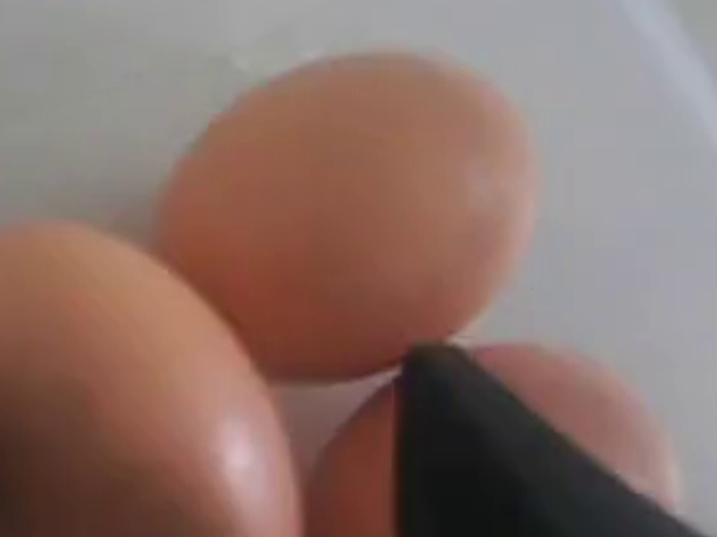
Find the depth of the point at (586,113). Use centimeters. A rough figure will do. Around 25 cm.
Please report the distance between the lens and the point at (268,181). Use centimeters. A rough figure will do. Around 16 cm.
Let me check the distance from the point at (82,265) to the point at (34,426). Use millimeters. Around 19 mm.
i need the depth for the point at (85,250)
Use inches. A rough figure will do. Around 5 in.
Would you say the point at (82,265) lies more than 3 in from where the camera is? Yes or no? Yes.
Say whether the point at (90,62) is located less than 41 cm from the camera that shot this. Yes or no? Yes.
